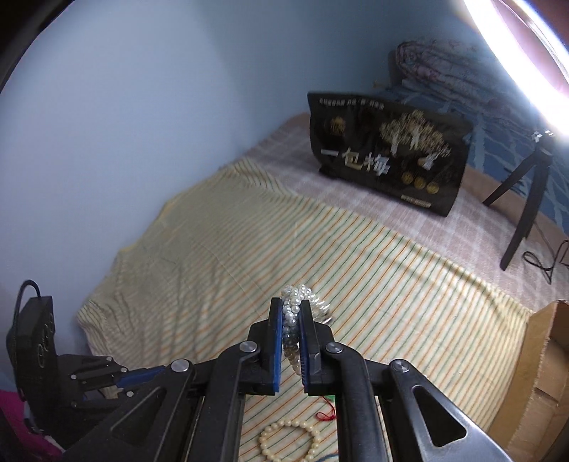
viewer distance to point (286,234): 29.5 cm
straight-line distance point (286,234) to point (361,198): 12.7 cm
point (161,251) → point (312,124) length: 32.2 cm
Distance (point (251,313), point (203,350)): 7.4 cm
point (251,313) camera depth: 24.1 cm
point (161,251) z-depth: 33.3 cm
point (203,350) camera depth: 22.5 cm
